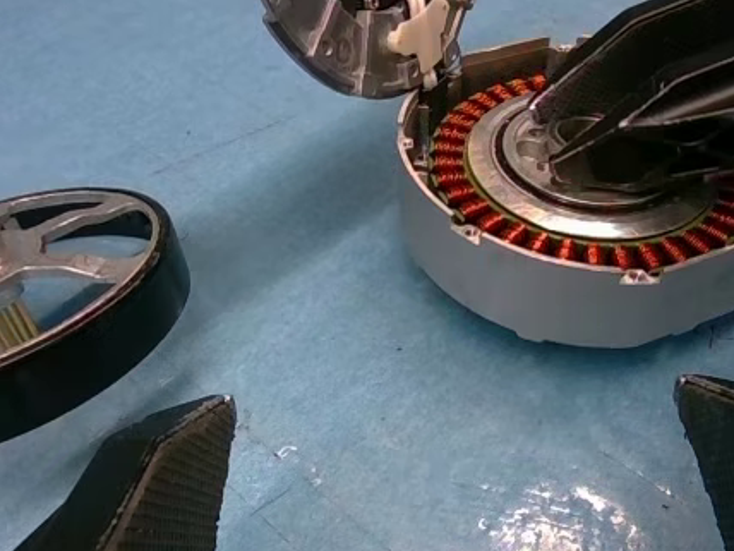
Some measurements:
Input: Given the point at (573, 9) and the point at (405, 443), return the one farther from the camera.
Output: The point at (573, 9)
Input: quick check: the point at (563, 48) or the point at (378, 442) closer to cam?
Output: The point at (378, 442)
Input: What's the distance to the point at (168, 186) from the camera position?
Output: 20 cm
Input: I need the actual distance from the point at (450, 251) to the point at (563, 48), not the on-screen one.
Output: 8 cm
Input: Tell me how far it is between the point at (340, 244) and the point at (378, 442).
Output: 6 cm
Input: Not the pixel distance, the real one: how far is the point at (573, 9) from the point at (405, 443)?
Output: 20 cm
